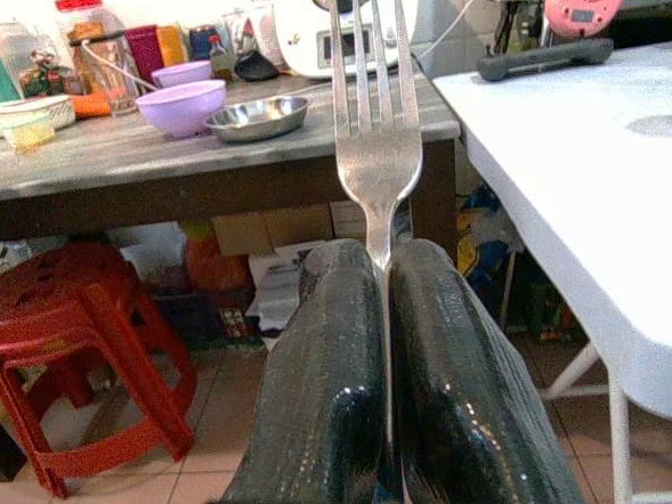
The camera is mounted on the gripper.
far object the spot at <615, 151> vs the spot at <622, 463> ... The spot at <622, 463>.
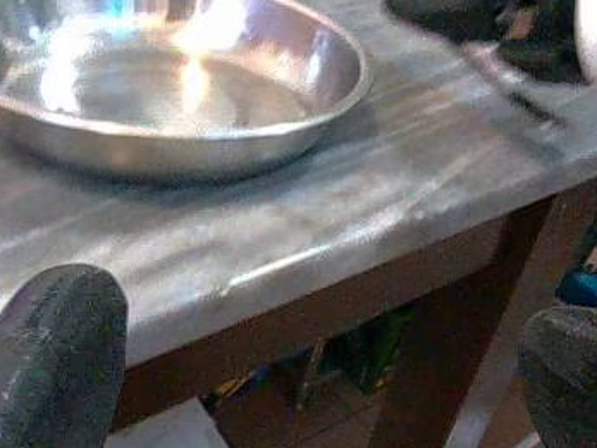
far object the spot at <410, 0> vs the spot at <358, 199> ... The spot at <410, 0>.
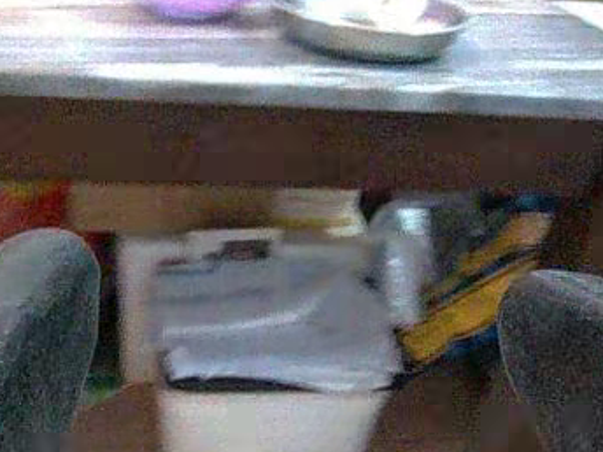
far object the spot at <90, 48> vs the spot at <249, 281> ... The spot at <249, 281>.
